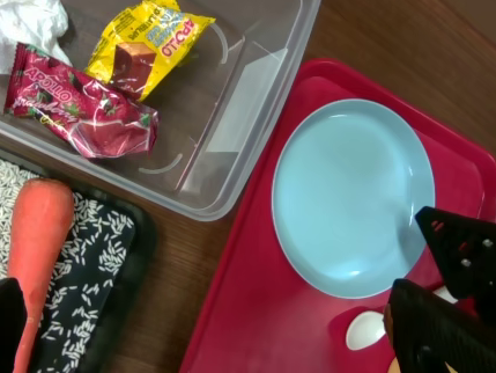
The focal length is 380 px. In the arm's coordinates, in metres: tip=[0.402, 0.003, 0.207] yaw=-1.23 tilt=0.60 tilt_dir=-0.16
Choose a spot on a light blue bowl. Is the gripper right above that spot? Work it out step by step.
Light blue bowl: at (353, 185)
Spot straight below the gripper: (122, 222)
Offset right in the picture ≈ 0.222 m
Offset up in the picture ≈ 0.032 m
Picture right, in the arm's axes = (cos(yaw), sin(yaw)) = (cos(-1.23), sin(-1.23)) = (0.334, -0.942)
Picture up, in the arm's axes = (-sin(yaw), cos(yaw)) = (0.942, 0.334)
Move = offset right × picture right + offset up × picture up = 0.222 × (0.334, -0.942) + 0.032 × (0.942, 0.334) = (0.104, -0.198) m
Goal = tip + move = (0.402, 0.003) + (0.104, -0.198) = (0.506, -0.195) m
Length of the move = √(0.104² + (-0.198)²) = 0.224 m
Lined up (within 0.02 m)? 0.224 ≥ 0.02, so no
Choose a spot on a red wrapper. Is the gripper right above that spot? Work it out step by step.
Red wrapper: at (106, 124)
Spot straight below the gripper: (122, 222)
Offset right in the picture ≈ -0.016 m
Offset up in the picture ≈ 0.071 m
Picture right, in the arm's axes = (cos(yaw), sin(yaw)) = (cos(-1.23), sin(-1.23)) = (0.334, -0.942)
Picture up, in the arm's axes = (-sin(yaw), cos(yaw)) = (0.942, 0.334)
Move = offset right × picture right + offset up × picture up = -0.016 × (0.334, -0.942) + 0.071 × (0.942, 0.334) = (0.062, 0.039) m
Goal = tip + move = (0.402, 0.003) + (0.062, 0.039) = (0.464, 0.042) m
Length of the move = √(0.062² + 0.039²) = 0.073 m
Lined up (within 0.02 m)? 0.073 ≥ 0.02, so no
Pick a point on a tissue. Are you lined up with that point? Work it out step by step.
Tissue: at (6, 7)
Spot straight below the gripper: (122, 222)
Offset right in the picture ≈ -0.084 m
Offset up in the picture ≈ 0.144 m
Picture right, in the arm's axes = (cos(yaw), sin(yaw)) = (cos(-1.23), sin(-1.23)) = (0.334, -0.942)
Picture up, in the arm's axes = (-sin(yaw), cos(yaw)) = (0.942, 0.334)
Move = offset right × picture right + offset up × picture up = -0.084 × (0.334, -0.942) + 0.144 × (0.942, 0.334) = (0.108, 0.127) m
Goal = tip + move = (0.402, 0.003) + (0.108, 0.127) = (0.510, 0.130) m
Length of the move = √(0.108² + 0.127²) = 0.167 m
Lined up (within 0.02 m)? 0.167 ≥ 0.02, so no
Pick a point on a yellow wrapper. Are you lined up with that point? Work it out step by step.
Yellow wrapper: at (153, 33)
Spot straight below the gripper: (122, 222)
Offset right in the picture ≈ 0.014 m
Offset up in the picture ≈ 0.141 m
Picture right, in the arm's axes = (cos(yaw), sin(yaw)) = (cos(-1.23), sin(-1.23)) = (0.334, -0.942)
Picture up, in the arm's axes = (-sin(yaw), cos(yaw)) = (0.942, 0.334)
Move = offset right × picture right + offset up × picture up = 0.014 × (0.334, -0.942) + 0.141 × (0.942, 0.334) = (0.137, 0.034) m
Goal = tip + move = (0.402, 0.003) + (0.137, 0.034) = (0.539, 0.037) m
Length of the move = √(0.137² + 0.034²) = 0.141 m
Lined up (within 0.02 m)? 0.141 ≥ 0.02, so no
